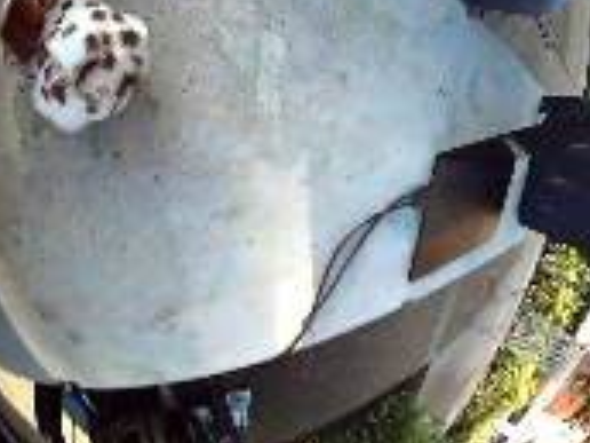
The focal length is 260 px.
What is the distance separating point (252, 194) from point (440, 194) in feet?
1.003

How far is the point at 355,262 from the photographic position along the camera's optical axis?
38.5 cm

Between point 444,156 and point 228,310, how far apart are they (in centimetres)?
37.1

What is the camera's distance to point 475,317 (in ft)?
7.310

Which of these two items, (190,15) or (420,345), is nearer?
(190,15)

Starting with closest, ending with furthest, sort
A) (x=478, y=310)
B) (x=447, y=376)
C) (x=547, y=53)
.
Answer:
(x=547, y=53) < (x=478, y=310) < (x=447, y=376)

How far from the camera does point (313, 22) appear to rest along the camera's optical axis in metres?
0.222

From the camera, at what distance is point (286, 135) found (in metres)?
0.265

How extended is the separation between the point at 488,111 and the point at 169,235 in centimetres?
57.0

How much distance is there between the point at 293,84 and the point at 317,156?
8.3 cm

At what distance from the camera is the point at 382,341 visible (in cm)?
150.0

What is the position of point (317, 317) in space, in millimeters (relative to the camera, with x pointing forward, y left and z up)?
(401, -28, -147)

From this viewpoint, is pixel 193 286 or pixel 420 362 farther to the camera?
pixel 420 362

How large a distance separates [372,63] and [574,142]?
667 mm

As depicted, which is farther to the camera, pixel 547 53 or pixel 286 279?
pixel 547 53

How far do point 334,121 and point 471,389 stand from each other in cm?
574.9

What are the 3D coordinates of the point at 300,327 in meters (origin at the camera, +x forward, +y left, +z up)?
(0.392, -0.001, -0.158)

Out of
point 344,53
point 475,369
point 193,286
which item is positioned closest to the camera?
point 344,53

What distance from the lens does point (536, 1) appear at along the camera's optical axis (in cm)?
24.2

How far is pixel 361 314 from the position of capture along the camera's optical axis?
0.448 metres

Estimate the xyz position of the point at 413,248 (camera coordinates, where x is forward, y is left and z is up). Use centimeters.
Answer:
(43.5, -20.6, -5.6)

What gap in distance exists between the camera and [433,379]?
2320mm

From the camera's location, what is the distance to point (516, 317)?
10.855 ft
